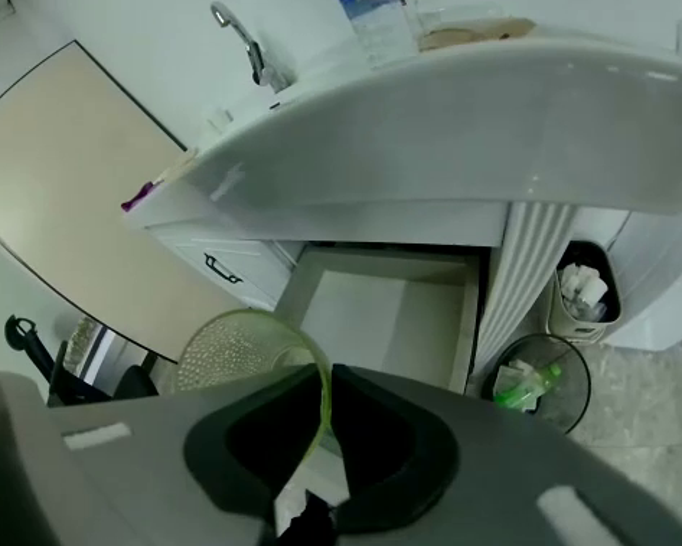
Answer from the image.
which farther the open drawer located at (381, 304) or the surface at (529, 336) - The surface at (529, 336)
distance camera to the surface at (322, 319) - 33.8 cm
camera-nearest of the surface at (501, 278) and the surface at (430, 298) - The surface at (501, 278)
deeper of the surface at (159, 94) and the surface at (466, 303) - The surface at (159, 94)
the surface at (430, 332) depth (from camera) - 25.5 cm
the open drawer located at (381, 304) to the surface at (501, 278) straight line - 16.2 cm
